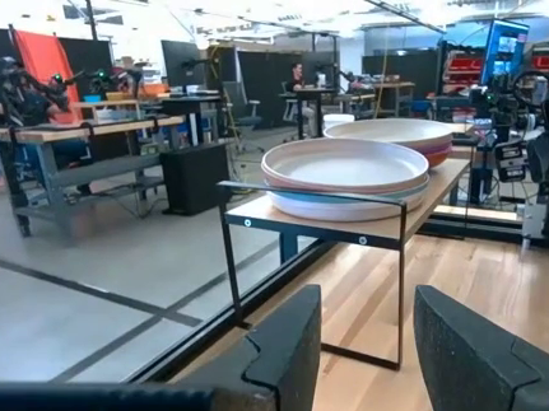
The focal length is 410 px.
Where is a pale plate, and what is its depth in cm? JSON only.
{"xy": [325, 164], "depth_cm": 50.8}
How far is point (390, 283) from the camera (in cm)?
59.9
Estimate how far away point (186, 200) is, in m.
3.701
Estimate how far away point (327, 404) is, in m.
0.377
